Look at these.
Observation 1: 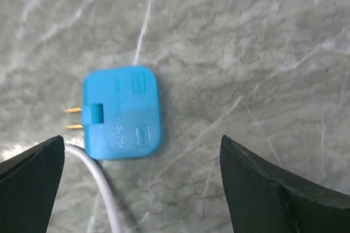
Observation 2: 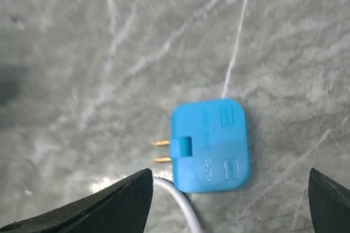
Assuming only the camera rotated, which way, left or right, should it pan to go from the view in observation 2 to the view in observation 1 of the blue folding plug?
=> right
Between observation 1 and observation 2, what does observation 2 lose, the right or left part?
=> right
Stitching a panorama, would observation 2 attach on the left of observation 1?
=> yes
